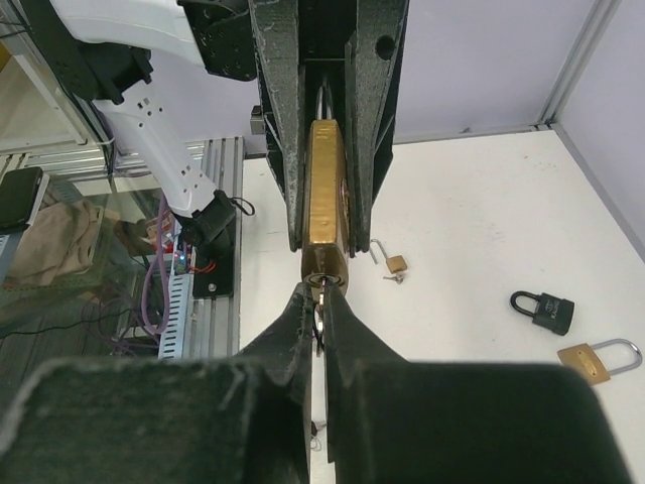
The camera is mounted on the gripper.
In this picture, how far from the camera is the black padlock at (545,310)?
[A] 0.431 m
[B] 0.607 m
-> B
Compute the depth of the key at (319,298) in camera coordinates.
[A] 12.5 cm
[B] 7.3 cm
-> A
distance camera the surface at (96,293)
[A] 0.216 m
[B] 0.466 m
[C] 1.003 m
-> C
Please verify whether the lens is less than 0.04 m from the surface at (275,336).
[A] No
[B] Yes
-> A
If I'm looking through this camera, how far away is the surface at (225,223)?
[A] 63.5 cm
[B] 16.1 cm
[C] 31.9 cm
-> A
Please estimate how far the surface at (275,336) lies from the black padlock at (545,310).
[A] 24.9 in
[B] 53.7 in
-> A
